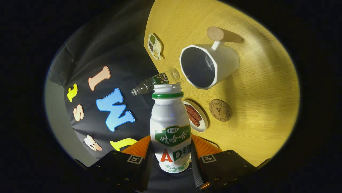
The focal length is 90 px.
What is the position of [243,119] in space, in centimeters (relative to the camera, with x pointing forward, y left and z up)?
(18.5, -20.8, -7.5)

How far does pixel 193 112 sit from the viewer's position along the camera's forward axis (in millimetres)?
399

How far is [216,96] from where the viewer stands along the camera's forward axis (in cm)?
25.8

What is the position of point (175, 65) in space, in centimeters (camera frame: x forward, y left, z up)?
(36.3, -0.9, 16.4)

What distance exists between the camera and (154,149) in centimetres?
9.9

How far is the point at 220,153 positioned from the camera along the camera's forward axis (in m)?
0.062

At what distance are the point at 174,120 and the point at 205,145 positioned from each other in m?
0.061

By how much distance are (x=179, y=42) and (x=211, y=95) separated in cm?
24.6

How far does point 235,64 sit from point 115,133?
0.811 meters

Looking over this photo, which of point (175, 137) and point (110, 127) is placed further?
point (110, 127)

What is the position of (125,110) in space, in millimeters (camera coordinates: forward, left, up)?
(593, 376, -116)

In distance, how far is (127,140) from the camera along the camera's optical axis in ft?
1.728

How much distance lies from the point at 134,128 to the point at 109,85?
0.469 metres

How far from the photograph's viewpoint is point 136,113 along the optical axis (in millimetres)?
616

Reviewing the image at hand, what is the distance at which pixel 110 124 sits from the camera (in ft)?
1.697

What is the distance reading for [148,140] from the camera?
0.354 feet

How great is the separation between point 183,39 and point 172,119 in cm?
28.7

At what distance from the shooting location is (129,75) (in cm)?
65.6

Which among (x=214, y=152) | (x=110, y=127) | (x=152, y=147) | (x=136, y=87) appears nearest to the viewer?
(x=214, y=152)

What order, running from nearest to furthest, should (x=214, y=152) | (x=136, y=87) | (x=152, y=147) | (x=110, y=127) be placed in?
(x=214, y=152)
(x=152, y=147)
(x=136, y=87)
(x=110, y=127)

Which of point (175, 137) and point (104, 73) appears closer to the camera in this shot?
point (175, 137)

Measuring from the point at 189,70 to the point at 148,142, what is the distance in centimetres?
16.0

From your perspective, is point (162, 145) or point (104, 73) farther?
point (104, 73)
